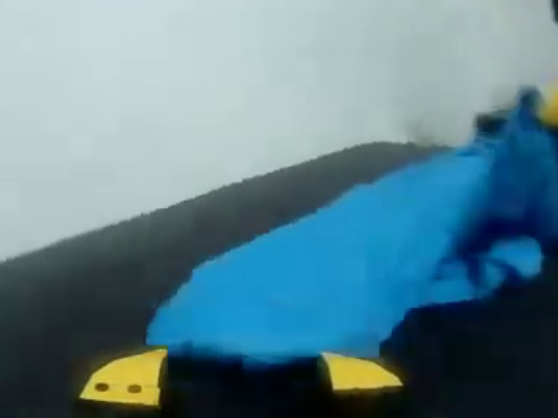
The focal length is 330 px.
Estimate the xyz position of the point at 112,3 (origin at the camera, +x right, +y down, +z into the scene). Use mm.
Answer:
(-286, -368, 445)

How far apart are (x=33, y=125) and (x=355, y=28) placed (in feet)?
2.51

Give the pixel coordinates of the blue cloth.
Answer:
(367, 263)

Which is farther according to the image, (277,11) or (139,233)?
(277,11)

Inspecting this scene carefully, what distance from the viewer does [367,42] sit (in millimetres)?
781

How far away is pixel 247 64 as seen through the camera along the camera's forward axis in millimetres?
618

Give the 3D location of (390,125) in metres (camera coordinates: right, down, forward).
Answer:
(0.326, -0.240, 0.891)

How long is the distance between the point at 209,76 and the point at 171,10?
154 millimetres

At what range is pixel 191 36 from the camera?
0.54m

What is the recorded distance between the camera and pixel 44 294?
29.5 cm

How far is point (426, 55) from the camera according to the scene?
0.93 meters

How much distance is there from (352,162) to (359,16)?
434 mm

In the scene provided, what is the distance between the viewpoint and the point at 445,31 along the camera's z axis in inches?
38.28

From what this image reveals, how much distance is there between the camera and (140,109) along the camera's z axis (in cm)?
52.5

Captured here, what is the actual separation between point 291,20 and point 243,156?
0.33 meters

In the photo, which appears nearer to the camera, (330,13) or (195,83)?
(195,83)

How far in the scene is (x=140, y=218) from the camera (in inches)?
20.69
